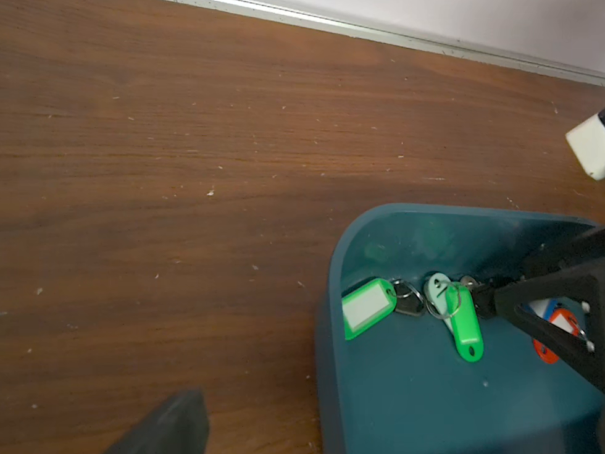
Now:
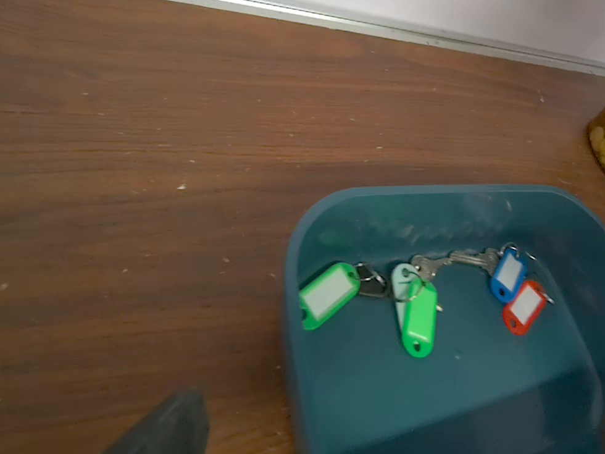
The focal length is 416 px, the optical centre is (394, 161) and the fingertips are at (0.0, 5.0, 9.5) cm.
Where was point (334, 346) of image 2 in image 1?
[371, 360]
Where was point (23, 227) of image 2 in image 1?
[56, 231]
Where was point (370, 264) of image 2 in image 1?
[407, 281]
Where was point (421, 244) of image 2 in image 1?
[459, 263]
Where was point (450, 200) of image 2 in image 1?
[487, 222]
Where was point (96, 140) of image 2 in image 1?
[126, 144]
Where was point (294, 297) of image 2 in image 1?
[337, 309]
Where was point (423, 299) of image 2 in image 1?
[466, 308]
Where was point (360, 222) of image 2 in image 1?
[399, 238]
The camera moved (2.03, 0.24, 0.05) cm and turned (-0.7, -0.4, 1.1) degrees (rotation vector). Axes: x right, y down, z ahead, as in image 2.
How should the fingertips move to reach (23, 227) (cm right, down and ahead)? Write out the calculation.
Same point in image 1: (56, 231)
Lens distortion: small
Corrected for the turn = (56, 231) rotated by (0.7, 0.4, -1.1) degrees = (63, 232)
Parallax in x = 63 - 23 = 40 px
Pixels from centre = 63 - 394 = -331 px
Depth = (focal length * move right - pixels from centre * move ahead) / parallax = (416 * 2.03 - (-331) * 0.05) / 40 = (844.48 - (-16.55)) / 40 = 861.03 / 40 = 21.5 cm
Right of the camera ~ -19.3 cm
Down from the camera ~ 3.1 cm
Offset = (right, down, depth) - fingertips = (-19.3, 3.1, 21.5) - (0.0, 5.0, 9.5) = (-19.3, -1.9, 12.0) cm
Is that point where the fingertips would close? no
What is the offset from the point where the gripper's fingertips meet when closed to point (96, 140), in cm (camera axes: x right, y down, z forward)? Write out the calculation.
Same point in image 1: (126, 144)
Lens distortion: small
Corrected for the turn = (126, 144) rotated by (0.7, 0.4, -1.1) degrees = (130, 144)
Parallax in x = 130 - 96 = 34 px
Pixels from centre = 130 - 394 = -264 px
Depth = (focal length * move right - pixels from centre * move ahead) / parallax = (416 * 2.03 - (-264) * 0.05) / 34 = (844.48 - (-13.2)) / 34 = 857.68 / 34 = 25.2 cm
Right of the camera = (x - centre x) * depth / focal length = (96 - 394) * 25.2 / 416 = -18.1 cm
Down from the camera = (y - centre y) * depth / focal length = (140 - 161) * 25.2 / 416 = -1.3 cm
Offset = (right, down, depth) - fingertips = (-18.1, -1.3, 25.2) - (0.0, 5.0, 9.5) = (-18.1, -6.3, 15.7) cm
Is that point where the fingertips would close? no
